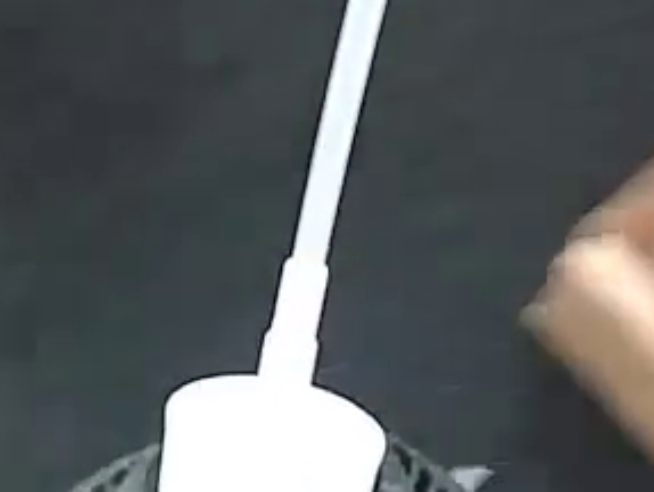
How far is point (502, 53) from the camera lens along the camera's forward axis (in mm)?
268

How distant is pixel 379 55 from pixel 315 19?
0.019m

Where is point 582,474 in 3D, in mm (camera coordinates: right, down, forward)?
(59, 53, 234)

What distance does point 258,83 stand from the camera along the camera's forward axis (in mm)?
268

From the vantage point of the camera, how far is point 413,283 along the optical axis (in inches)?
9.86

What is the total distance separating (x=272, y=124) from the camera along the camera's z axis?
0.868 ft

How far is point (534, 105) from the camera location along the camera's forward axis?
0.864 feet

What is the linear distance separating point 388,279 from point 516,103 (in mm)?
56

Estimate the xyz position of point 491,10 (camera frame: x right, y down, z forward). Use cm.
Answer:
(4.2, -6.0, 27.2)

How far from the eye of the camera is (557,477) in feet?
0.768

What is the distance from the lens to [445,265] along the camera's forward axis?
252 mm

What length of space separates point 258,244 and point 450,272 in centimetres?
4.7

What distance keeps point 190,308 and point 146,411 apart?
0.027 meters

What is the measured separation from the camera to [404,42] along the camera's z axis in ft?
0.887

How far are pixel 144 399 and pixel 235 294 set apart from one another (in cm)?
3.4

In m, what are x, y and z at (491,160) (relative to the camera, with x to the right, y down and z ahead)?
(0.041, -0.021, 0.259)

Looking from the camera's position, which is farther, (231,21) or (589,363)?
(231,21)

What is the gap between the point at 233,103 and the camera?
0.876 feet

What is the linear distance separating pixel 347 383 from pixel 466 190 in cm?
5.7
